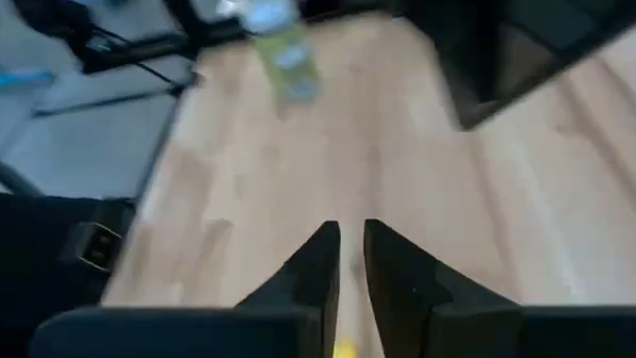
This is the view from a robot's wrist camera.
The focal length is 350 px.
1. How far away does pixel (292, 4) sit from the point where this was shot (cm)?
Around 43.9 centimeters
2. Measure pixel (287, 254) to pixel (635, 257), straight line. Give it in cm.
Around 30.1 centimeters
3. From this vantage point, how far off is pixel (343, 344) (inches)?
Around 11.4 inches
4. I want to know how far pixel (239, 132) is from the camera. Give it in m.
Around 0.503 meters
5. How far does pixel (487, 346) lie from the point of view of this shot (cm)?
Around 4.3 centimeters
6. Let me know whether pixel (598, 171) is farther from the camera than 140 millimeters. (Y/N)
Y
